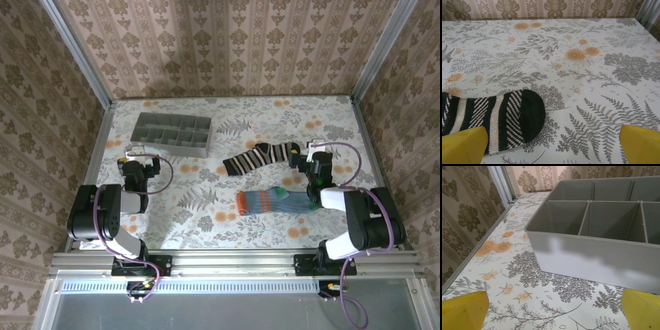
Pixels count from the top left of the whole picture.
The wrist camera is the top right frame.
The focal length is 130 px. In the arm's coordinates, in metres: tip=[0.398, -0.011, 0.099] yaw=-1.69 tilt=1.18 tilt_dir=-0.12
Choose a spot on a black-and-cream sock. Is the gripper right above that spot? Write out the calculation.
Black-and-cream sock: at (493, 119)
Where the gripper would land: (553, 161)
Gap right in the image ≈ -0.077 m
Gap up in the image ≈ 0.044 m
Image right, in the arm's axes = (cos(yaw), sin(yaw)) = (cos(-1.69), sin(-1.69)) = (-0.119, -0.993)
Image up, in the arm's axes = (-sin(yaw), cos(yaw)) = (0.993, -0.119)
Move = gap right × image right + gap up × image up = -0.077 × (-0.119, -0.993) + 0.044 × (0.993, -0.119) = (0.053, 0.071) m
Target = tip + move = (0.398, -0.011) + (0.053, 0.071) = (0.451, 0.060) m
Distance to move = √(0.053² + 0.071²) = 0.089 m
Lined up (within 0.02 m)? 0.089 ≥ 0.02, so no
